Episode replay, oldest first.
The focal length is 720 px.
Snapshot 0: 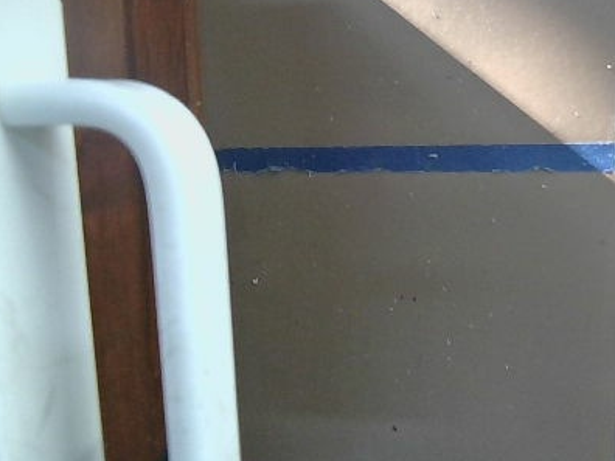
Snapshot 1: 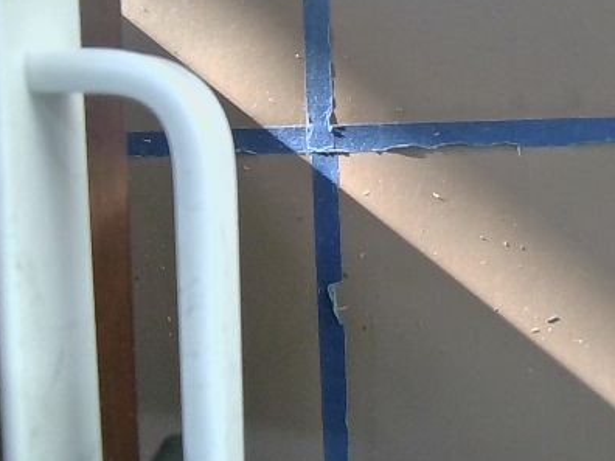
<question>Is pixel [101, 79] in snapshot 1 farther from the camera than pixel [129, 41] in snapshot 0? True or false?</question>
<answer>False</answer>
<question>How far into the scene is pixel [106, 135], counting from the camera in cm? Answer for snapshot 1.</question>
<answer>15.3</answer>
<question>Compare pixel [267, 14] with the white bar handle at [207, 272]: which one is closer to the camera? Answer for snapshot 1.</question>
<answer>white bar handle at [207, 272]</answer>
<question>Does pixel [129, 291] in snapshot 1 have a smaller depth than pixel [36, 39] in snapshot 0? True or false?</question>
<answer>False</answer>
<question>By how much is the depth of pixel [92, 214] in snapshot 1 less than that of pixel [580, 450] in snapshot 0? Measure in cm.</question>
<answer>10.9</answer>
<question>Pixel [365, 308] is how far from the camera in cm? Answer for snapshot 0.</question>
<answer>27.5</answer>
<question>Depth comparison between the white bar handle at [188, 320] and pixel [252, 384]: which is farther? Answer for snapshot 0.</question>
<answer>pixel [252, 384]</answer>
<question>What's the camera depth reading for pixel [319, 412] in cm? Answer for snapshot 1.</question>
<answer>28.2</answer>
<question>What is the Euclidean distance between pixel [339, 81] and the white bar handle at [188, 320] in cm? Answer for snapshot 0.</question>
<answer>16.3</answer>
